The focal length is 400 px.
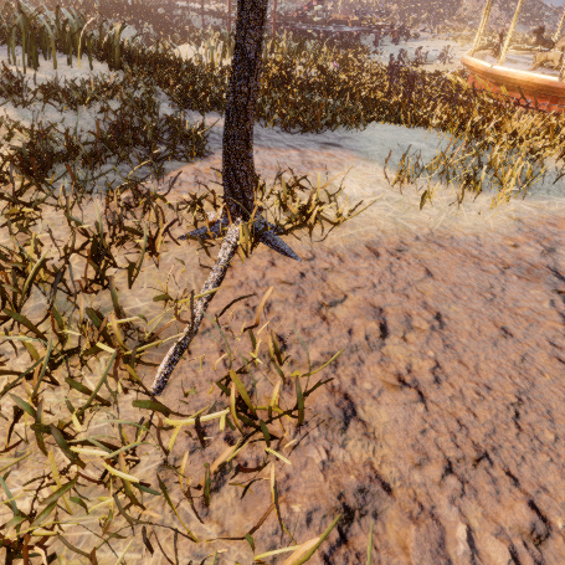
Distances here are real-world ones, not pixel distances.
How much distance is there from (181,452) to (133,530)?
444 millimetres

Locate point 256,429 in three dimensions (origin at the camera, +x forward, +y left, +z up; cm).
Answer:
(195, 13, -69)

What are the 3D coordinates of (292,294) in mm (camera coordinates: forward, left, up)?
(2971, -71, -81)

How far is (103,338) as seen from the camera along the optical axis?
2241 millimetres

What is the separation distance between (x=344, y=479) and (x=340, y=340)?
895 millimetres

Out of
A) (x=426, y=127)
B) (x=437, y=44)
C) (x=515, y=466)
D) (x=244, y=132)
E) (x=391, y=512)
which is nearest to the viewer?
(x=391, y=512)

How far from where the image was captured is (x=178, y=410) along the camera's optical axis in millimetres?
2109

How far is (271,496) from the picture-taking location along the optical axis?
1847 mm

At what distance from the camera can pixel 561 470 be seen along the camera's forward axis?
6.89 ft

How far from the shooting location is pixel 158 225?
3.25m

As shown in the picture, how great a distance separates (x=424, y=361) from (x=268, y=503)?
4.27ft

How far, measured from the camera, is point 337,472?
197 cm

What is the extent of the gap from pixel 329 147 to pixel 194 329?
3.99 metres

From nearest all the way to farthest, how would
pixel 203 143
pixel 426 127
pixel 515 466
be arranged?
pixel 515 466
pixel 203 143
pixel 426 127

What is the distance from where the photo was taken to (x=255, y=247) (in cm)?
334

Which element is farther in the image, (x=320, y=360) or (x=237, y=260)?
(x=237, y=260)

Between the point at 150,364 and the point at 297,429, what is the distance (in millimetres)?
859

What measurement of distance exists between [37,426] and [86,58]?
10.4m

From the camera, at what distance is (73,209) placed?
348cm

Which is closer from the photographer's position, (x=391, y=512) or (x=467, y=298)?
(x=391, y=512)

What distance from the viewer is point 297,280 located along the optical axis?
3119mm

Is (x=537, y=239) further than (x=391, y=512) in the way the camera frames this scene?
Yes

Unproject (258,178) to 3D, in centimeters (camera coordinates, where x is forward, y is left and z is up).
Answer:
(420, 26, 114)
